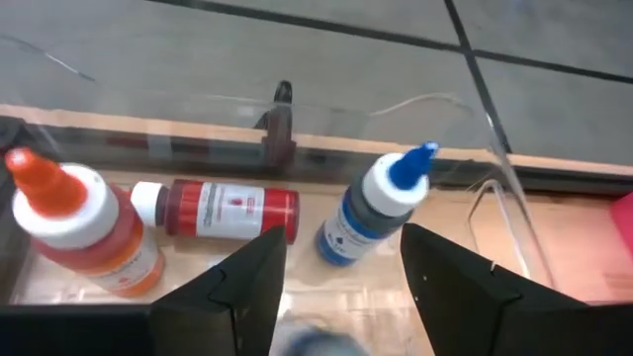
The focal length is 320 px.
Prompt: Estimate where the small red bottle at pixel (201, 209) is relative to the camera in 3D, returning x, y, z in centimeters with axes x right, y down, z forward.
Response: [-6.9, 1.6, 18.9]

